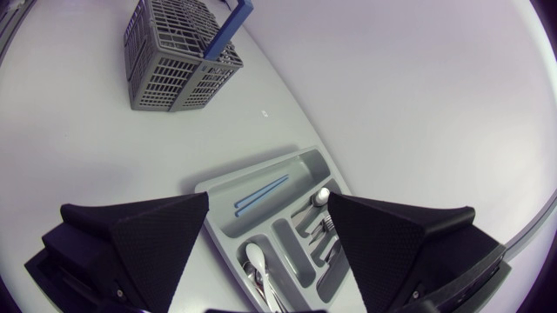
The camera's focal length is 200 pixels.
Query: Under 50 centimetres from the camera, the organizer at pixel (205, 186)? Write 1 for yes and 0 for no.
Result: 1
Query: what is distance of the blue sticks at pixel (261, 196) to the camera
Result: 34.1 centimetres
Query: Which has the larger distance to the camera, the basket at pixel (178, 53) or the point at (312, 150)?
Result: The point at (312, 150)
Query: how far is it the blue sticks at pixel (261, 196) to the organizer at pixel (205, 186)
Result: 12.8 centimetres
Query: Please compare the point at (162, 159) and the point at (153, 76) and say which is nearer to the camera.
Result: The point at (153, 76)
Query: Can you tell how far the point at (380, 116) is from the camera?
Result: 59.4 centimetres
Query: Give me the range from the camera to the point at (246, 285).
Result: 19.7 centimetres
